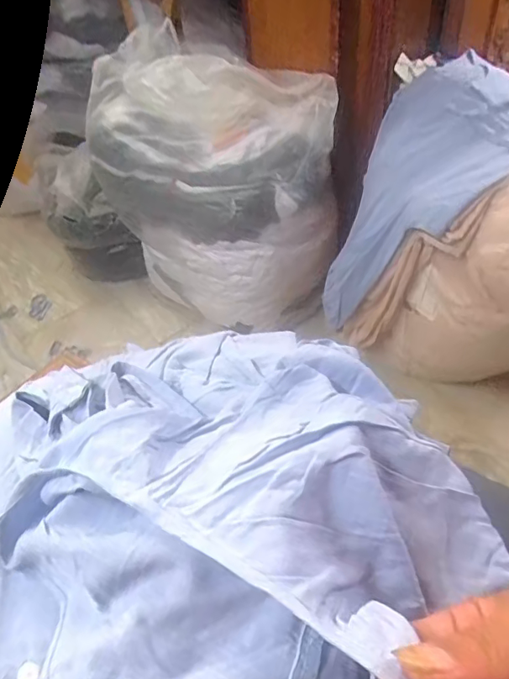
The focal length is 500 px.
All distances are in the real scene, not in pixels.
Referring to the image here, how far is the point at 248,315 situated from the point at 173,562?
1043 mm

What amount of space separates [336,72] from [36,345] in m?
1.032

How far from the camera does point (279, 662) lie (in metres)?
0.231

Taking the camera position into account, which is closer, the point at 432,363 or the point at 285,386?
the point at 285,386

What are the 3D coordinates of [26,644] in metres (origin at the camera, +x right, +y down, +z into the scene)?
(-0.126, 0.168, 0.277)

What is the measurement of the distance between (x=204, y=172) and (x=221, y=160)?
4.7 centimetres

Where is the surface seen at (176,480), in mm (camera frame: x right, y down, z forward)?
(-42, 75, 270)

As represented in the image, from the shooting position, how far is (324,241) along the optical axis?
1240mm

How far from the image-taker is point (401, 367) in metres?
1.219

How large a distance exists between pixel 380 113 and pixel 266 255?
1.244ft

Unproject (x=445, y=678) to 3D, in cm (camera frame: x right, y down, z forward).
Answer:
(6.8, 12.0, 17.9)

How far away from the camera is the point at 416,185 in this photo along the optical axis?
39.85 inches

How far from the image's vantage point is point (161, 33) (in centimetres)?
110.6

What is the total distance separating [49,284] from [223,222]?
73.1 centimetres

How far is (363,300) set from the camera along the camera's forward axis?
109.5cm

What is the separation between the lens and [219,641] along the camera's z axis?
23.8 cm

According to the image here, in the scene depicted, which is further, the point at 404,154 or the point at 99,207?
the point at 99,207

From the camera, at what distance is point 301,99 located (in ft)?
3.493

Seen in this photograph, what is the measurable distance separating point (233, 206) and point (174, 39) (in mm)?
404

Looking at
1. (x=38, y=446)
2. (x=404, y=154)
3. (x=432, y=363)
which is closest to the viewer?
(x=38, y=446)

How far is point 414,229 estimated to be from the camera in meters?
0.934

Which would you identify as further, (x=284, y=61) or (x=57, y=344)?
(x=57, y=344)

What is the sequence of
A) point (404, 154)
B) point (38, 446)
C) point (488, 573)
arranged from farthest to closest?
point (404, 154) > point (38, 446) > point (488, 573)
